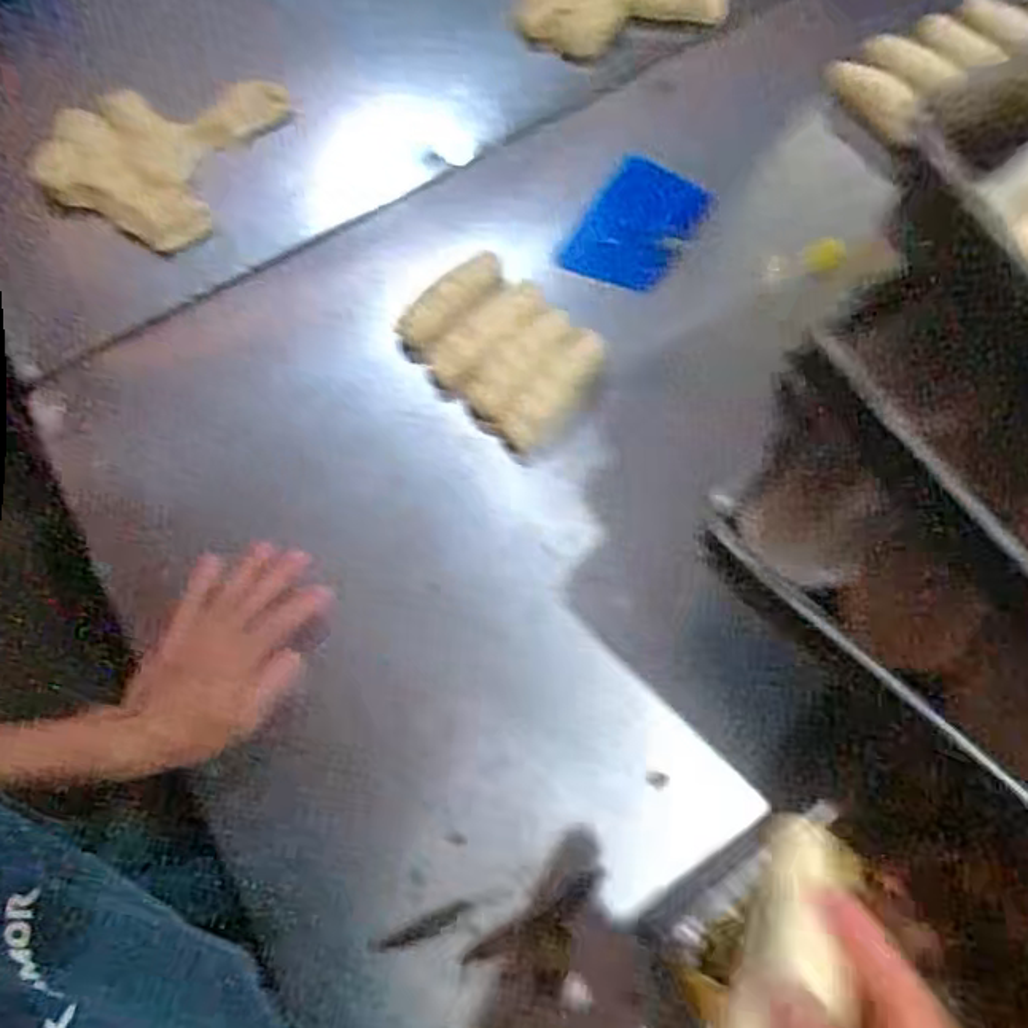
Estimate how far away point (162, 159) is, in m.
0.793
